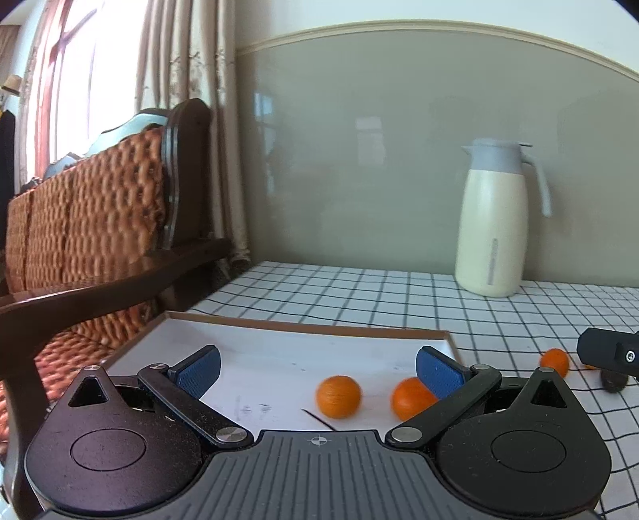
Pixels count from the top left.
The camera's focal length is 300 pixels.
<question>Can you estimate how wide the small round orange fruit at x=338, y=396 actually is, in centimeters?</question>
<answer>3.8 cm.</answer>
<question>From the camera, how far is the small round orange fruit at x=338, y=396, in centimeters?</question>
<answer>23.0 cm.</answer>
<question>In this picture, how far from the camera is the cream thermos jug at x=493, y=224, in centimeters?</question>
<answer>42.2 cm.</answer>
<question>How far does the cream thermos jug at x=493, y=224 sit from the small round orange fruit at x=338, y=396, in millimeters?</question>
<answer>377 mm.</answer>
